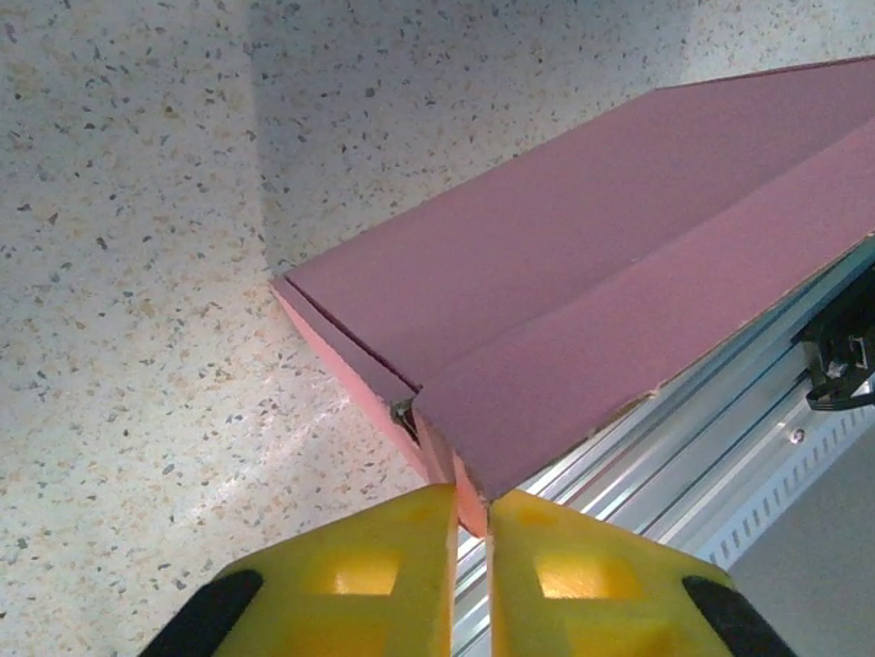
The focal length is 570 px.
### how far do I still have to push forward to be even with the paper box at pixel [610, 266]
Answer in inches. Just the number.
1.5

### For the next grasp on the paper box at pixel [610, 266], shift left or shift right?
right

